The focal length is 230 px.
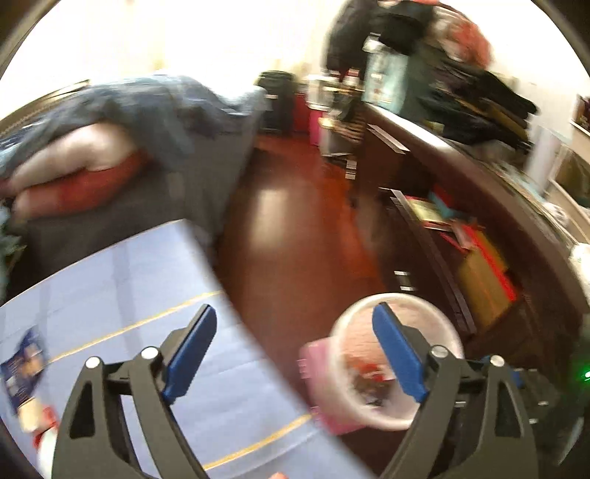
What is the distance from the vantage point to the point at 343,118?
136.2 centimetres

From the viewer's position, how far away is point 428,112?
513mm

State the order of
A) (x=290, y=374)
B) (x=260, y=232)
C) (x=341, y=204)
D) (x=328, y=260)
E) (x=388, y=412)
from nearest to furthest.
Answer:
(x=388, y=412)
(x=290, y=374)
(x=328, y=260)
(x=260, y=232)
(x=341, y=204)

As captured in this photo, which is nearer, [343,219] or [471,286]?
[471,286]

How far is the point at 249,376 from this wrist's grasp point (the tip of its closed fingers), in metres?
0.098

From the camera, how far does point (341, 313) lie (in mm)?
815

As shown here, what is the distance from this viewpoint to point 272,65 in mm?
2041

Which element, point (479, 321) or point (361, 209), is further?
point (361, 209)

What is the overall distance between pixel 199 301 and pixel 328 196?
1.311 metres

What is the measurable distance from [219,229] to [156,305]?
0.663m

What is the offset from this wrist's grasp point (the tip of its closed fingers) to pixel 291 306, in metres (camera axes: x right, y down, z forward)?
(-0.015, 0.196, 0.693)

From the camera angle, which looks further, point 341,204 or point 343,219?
point 341,204

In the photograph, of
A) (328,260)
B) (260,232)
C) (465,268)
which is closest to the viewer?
(465,268)

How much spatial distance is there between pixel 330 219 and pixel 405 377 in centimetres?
120.7

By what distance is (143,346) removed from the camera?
171 mm

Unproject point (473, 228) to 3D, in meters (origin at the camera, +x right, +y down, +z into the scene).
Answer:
(0.473, -0.042, 0.467)

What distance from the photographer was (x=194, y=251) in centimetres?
28.1

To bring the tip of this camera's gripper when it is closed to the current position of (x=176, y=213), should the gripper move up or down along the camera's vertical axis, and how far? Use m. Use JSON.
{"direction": "up", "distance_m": 0.100}

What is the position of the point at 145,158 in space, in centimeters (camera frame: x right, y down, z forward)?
(-28.9, -16.6, 34.3)

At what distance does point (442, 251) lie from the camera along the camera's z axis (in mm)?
556

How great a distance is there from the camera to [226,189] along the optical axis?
37.75 inches

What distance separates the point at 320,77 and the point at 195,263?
217.1 cm

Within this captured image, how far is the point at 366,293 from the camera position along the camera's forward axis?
2.918 feet

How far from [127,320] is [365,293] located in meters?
0.857

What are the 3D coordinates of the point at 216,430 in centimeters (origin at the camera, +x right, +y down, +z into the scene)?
(-6.4, 15.0, 12.8)

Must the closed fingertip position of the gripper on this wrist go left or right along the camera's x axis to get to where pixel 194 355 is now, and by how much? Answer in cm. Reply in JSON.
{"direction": "left", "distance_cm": 4.2}

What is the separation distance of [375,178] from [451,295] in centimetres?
67.0
